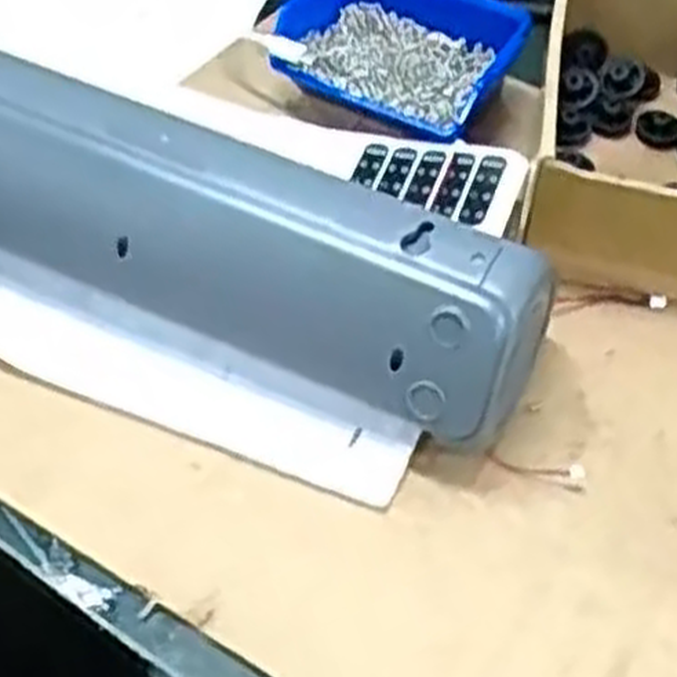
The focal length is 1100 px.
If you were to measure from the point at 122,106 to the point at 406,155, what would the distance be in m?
0.136

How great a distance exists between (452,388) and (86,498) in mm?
141

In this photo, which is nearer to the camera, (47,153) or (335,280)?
(335,280)

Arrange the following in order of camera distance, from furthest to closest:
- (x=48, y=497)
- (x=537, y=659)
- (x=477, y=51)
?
(x=477, y=51)
(x=48, y=497)
(x=537, y=659)

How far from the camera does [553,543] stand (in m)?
0.399

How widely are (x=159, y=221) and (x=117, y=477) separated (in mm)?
97

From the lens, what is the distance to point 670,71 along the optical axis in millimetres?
557

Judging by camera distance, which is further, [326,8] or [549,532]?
[326,8]

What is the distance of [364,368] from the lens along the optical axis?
0.402 metres

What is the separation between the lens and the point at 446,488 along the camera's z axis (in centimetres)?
41.4

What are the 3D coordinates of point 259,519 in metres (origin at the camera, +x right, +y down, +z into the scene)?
(-0.028, 0.065, 0.403)

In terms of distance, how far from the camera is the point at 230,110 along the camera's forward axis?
54.1 cm

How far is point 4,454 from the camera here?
1.396 feet

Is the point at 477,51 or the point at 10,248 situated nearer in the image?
the point at 10,248

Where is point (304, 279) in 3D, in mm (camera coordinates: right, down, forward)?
(-12, -22, 399)

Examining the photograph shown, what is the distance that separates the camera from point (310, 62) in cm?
52.4

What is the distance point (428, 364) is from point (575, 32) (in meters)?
0.245

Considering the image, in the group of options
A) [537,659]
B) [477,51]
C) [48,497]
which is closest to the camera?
[537,659]

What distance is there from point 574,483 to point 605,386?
5.3 cm

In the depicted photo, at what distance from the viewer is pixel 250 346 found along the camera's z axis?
1.417 ft

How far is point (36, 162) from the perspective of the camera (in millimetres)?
436

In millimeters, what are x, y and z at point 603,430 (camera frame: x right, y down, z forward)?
(106, 37, 433)

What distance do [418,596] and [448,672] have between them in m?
0.028
